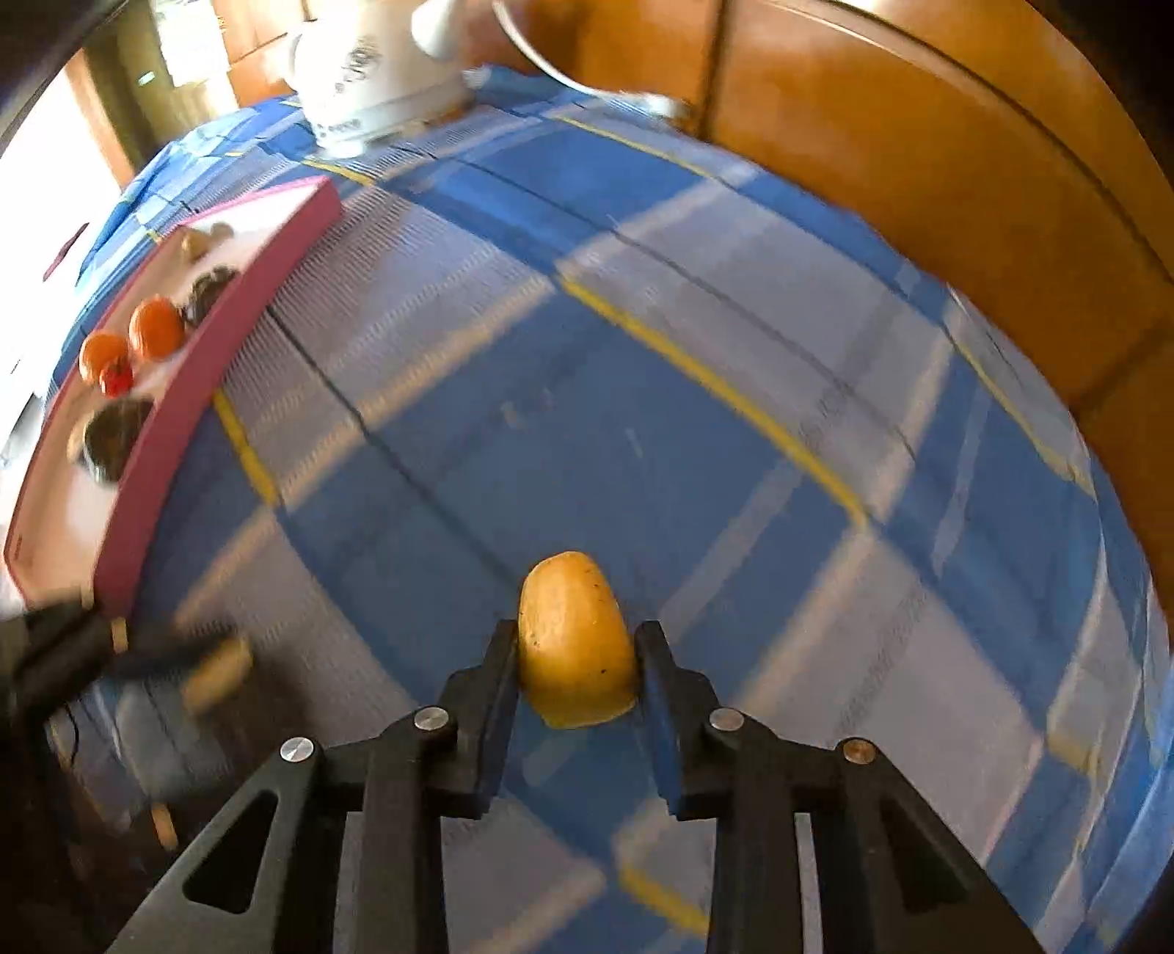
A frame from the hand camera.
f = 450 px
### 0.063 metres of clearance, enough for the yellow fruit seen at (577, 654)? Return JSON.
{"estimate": true}

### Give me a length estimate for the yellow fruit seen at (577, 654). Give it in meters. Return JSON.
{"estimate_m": 0.043}

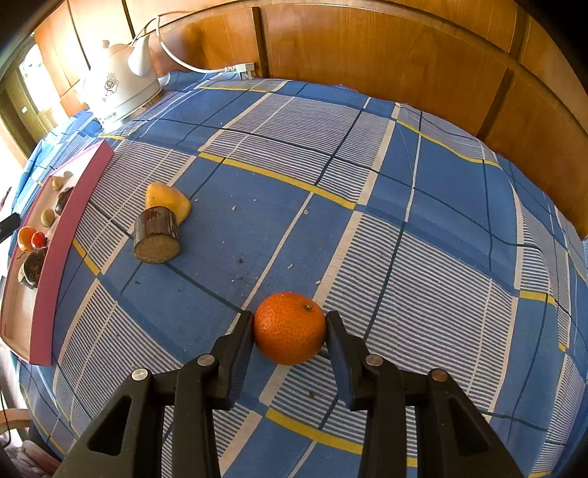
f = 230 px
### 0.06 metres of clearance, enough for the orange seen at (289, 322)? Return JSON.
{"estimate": true}

